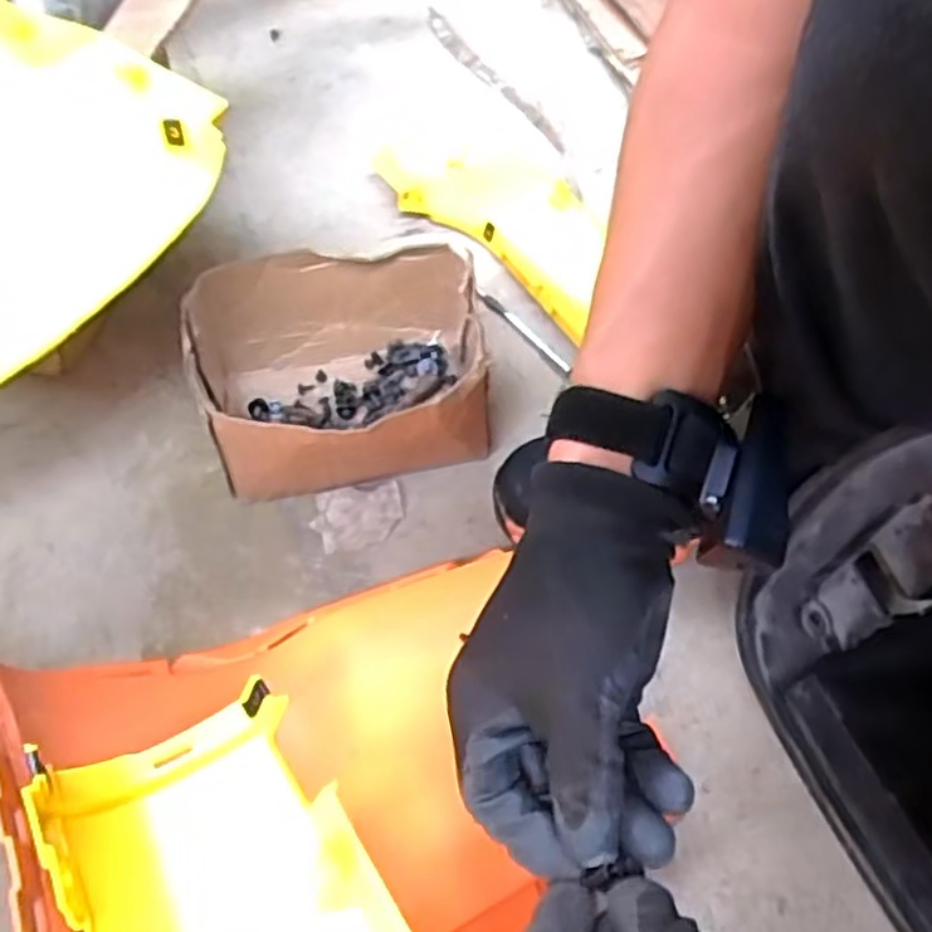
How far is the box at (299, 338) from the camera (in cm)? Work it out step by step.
Opposite edges: (184, 365), (488, 365)
Actual size: about 21.5 cm
Size in pixels = 488 - 184 = 304 px
Focal length: about 830 px
Depth = focal length * actual size / size in pixels = 830 * 21.5 / 304 = 58.7 cm
